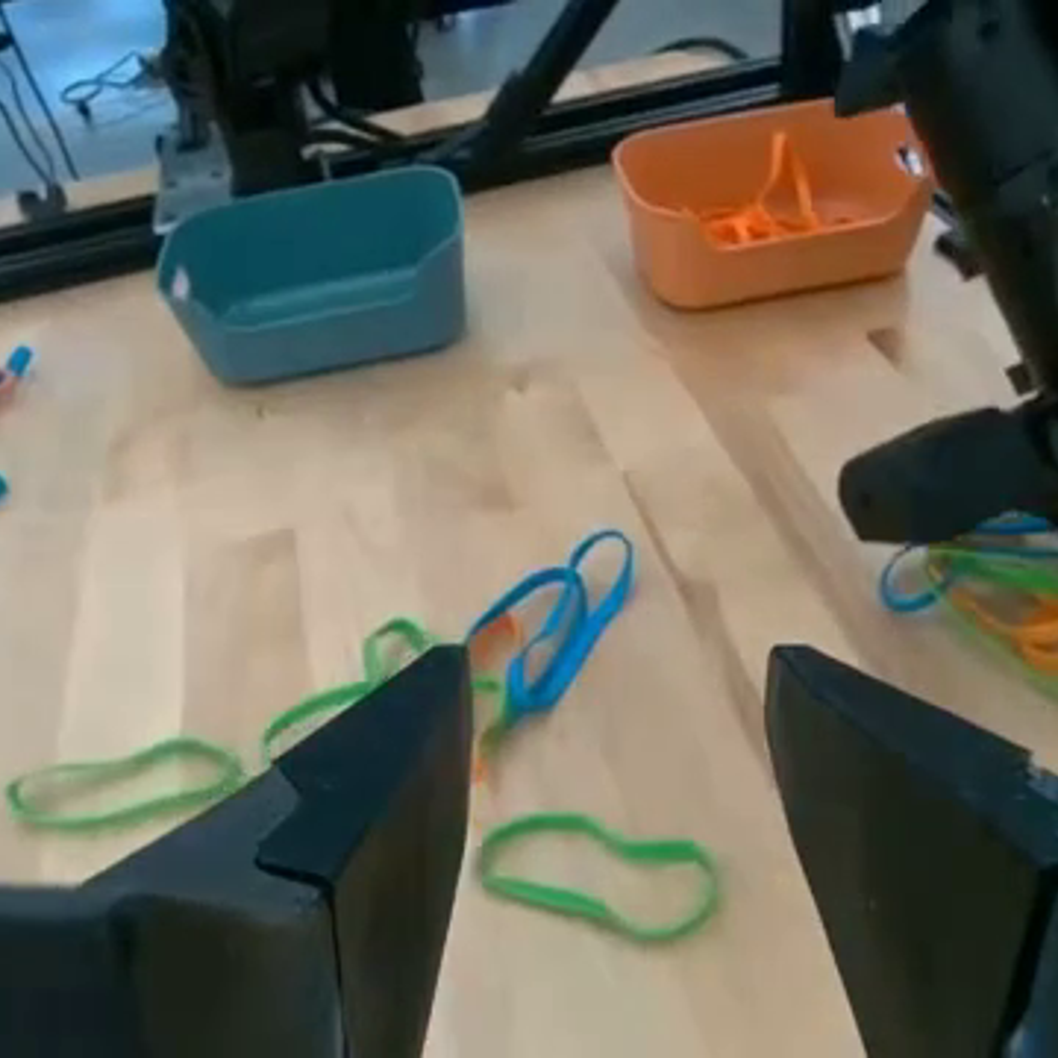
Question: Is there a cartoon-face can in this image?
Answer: No.

